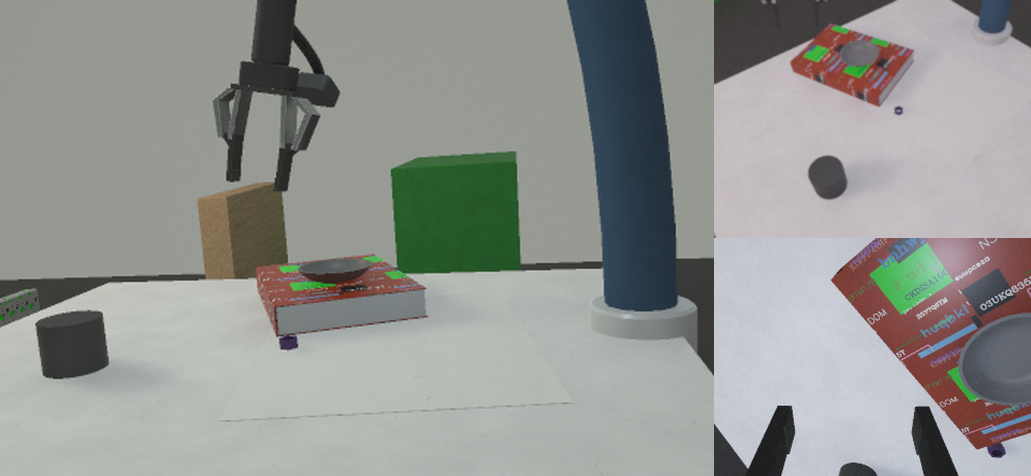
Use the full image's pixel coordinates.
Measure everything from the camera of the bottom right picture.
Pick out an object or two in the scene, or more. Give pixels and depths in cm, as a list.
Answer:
- nut [996, 450]: 32.8 cm
- book [988, 273]: 19.3 cm
- bowl [1020, 359]: 22.2 cm

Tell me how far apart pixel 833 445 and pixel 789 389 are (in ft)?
0.341

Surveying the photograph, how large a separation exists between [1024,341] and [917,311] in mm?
82

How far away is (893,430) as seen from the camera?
0.339 metres

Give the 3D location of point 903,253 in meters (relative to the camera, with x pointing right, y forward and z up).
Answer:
(0.021, 0.193, 0.073)

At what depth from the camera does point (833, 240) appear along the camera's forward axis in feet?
0.735

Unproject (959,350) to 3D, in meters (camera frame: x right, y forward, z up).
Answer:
(0.070, 0.229, 0.006)

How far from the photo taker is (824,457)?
1.286 feet

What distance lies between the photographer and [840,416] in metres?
0.339

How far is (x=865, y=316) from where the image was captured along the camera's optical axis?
22.4cm

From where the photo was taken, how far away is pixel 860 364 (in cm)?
29.1

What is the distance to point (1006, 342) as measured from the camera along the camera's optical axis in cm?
21.6

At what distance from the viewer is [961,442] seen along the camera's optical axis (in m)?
0.332
